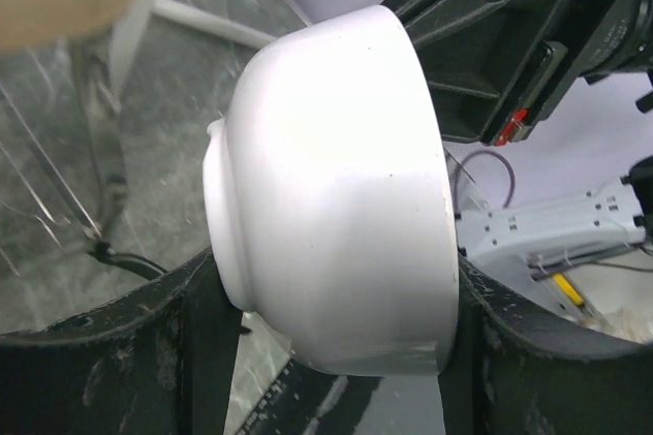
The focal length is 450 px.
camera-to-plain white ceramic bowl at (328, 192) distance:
9 cm
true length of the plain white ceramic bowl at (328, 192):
8 cm
